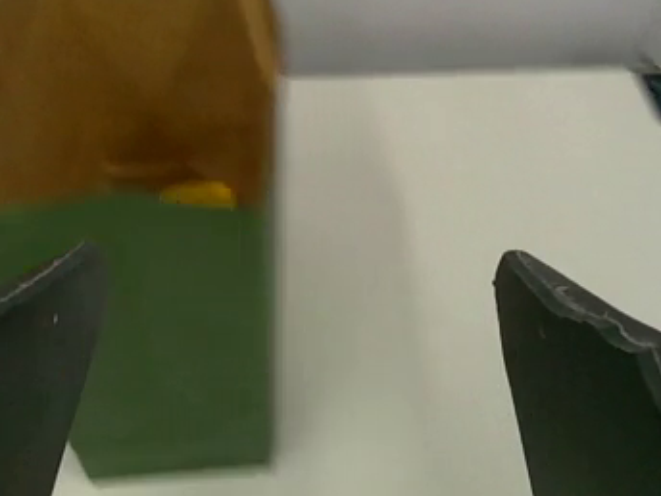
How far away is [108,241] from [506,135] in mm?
455

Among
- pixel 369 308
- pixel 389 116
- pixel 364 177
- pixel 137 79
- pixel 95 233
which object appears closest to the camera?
pixel 95 233

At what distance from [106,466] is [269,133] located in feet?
0.865

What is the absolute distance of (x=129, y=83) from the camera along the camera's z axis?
0.475m

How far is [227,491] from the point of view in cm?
47.5

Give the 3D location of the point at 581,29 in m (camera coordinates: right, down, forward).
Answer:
(0.252, -0.219, 0.737)

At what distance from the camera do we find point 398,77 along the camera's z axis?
69.4 cm

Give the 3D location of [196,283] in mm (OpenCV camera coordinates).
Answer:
(-54, 14, 310)

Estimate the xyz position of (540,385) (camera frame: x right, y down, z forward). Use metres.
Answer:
(0.034, 0.022, 0.124)

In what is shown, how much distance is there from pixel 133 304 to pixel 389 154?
1.189 feet

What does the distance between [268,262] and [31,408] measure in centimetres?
19.3

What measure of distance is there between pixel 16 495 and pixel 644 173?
61.9cm

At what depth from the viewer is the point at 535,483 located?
0.422 ft

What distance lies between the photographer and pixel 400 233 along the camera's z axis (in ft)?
1.945

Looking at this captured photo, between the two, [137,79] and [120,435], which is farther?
[137,79]

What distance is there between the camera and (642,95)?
27.35 inches

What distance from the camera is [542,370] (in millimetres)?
122

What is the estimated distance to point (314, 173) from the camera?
62.3 cm

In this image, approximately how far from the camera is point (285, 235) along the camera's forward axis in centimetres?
58.7

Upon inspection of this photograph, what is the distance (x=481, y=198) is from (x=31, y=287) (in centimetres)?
52.7

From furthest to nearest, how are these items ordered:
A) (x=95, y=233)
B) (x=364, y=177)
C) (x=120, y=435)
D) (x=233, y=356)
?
(x=364, y=177), (x=120, y=435), (x=233, y=356), (x=95, y=233)

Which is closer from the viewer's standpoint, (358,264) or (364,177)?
(358,264)

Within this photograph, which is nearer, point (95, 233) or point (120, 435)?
point (95, 233)
